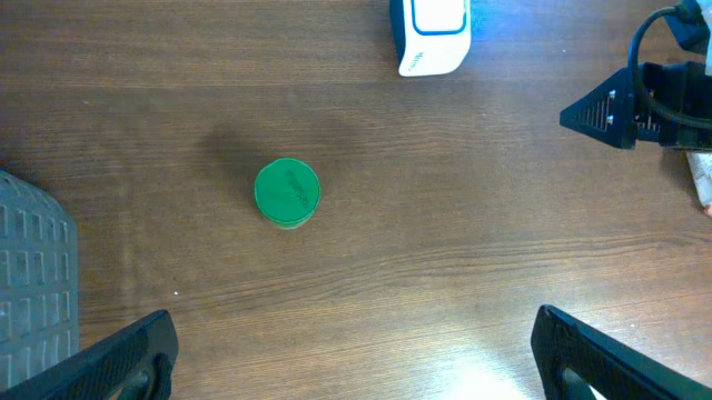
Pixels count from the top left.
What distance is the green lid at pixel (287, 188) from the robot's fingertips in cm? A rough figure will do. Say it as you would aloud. Twenty-eight centimetres.
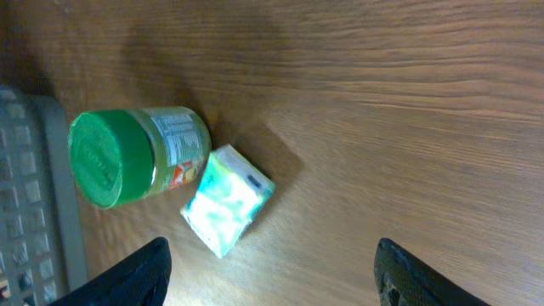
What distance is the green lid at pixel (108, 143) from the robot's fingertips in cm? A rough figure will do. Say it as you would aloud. Thirteen centimetres.
